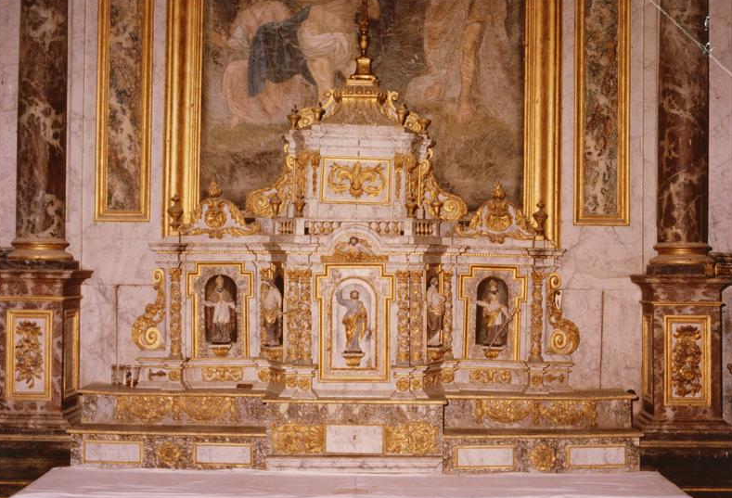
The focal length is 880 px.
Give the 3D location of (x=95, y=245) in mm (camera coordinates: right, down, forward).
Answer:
(-2692, -37, 8707)

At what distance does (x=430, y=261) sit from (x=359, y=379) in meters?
1.26

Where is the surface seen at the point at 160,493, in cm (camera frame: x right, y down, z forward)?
(-158, 188, 672)

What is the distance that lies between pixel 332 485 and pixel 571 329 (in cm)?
284

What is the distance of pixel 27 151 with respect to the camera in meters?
8.23

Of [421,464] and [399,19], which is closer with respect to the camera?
[421,464]

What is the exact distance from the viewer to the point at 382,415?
766 cm

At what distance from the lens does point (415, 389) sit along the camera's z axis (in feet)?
25.5

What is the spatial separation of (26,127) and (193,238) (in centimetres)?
187

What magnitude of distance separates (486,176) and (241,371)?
122 inches

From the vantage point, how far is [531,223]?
8463 mm

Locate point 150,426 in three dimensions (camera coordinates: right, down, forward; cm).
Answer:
(-192, 158, 783)

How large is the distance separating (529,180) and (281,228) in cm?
260

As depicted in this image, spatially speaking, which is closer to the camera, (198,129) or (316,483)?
(316,483)

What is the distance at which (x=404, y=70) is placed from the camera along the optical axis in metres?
8.92

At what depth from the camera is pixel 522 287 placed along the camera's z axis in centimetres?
836

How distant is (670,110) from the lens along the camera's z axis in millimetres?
8317

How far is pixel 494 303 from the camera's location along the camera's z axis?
329 inches

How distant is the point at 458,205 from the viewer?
8.50 meters

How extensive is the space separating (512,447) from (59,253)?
14.8 feet
